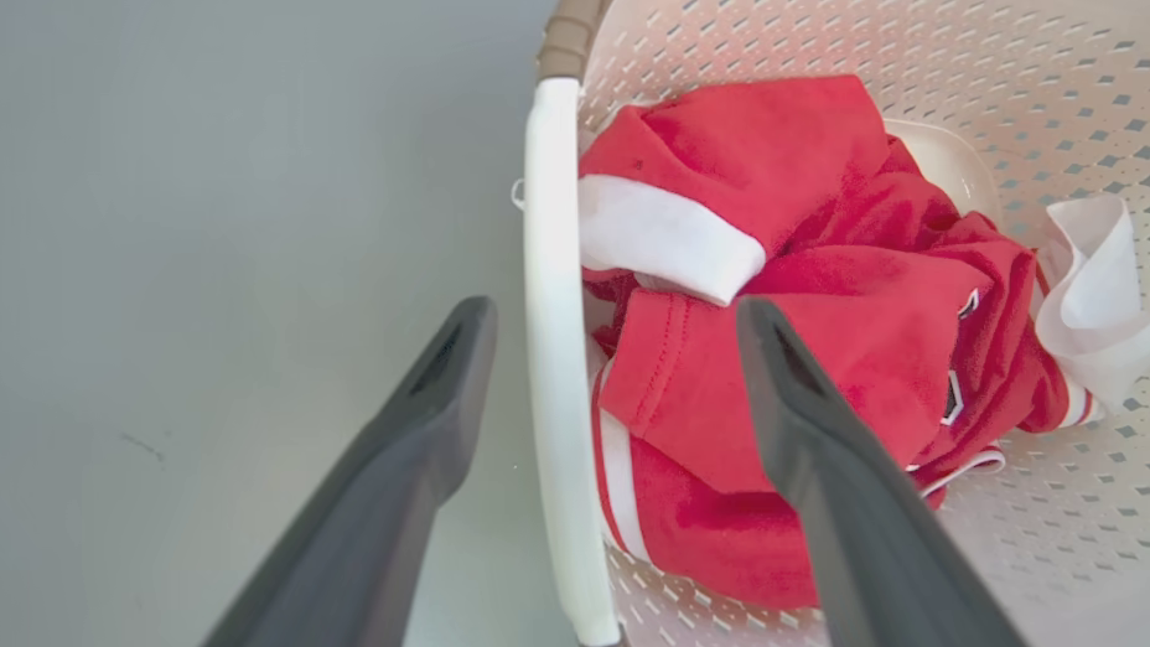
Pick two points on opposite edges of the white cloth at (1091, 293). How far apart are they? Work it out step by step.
Physical span ≈ 8.0 cm
Opposite edges: (1055, 204), (1130, 386)
Apparent span = √((1130 − 1055)² + (386 − 204)²) = 197 px
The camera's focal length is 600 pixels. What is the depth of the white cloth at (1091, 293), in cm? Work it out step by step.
Depth = focal length × physical span ÷ apparent span = 600 × 8.0 ÷ 197 = 24.4 cm
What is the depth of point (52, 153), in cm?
20.2
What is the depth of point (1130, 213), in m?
0.24
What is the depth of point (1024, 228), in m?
0.28
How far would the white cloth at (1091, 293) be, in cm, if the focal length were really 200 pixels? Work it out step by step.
Depth = focal length × physical span ÷ apparent span = 200 × 8.0 ÷ 197 = 8.1 cm
